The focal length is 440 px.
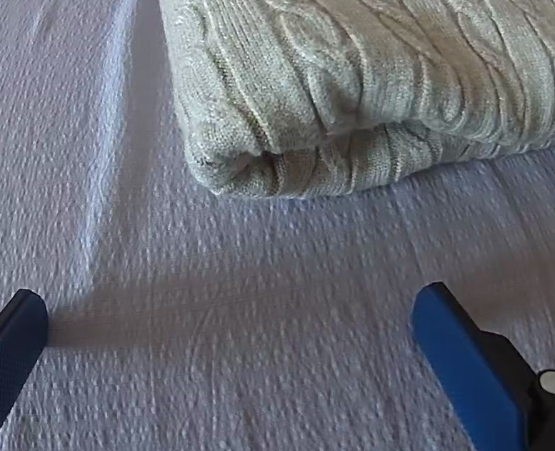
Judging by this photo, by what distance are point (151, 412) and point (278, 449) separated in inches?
1.52

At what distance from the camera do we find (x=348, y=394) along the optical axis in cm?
12.4

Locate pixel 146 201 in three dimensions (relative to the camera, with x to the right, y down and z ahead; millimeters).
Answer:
(-46, -8, 150)

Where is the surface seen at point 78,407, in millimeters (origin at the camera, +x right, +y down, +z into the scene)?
(-58, 57, 115)

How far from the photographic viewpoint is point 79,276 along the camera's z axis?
135mm

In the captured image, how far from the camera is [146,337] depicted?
128 mm

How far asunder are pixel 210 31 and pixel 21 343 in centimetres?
10.5

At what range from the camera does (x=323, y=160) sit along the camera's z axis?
0.138 m

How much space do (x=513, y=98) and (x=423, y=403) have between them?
99 mm

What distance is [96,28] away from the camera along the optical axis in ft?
0.627

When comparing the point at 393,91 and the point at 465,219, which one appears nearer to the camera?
the point at 393,91

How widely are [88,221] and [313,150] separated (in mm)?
82

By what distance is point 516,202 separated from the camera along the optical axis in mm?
159

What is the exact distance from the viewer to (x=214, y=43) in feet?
0.389

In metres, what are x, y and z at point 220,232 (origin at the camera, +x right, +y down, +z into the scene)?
(-0.019, 0.003, 0.147)

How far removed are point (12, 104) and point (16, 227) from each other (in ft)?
0.222

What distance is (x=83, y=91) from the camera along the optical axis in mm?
172

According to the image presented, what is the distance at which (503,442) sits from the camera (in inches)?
2.73

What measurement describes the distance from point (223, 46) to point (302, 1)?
0.028 metres

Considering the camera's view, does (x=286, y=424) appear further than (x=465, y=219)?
No
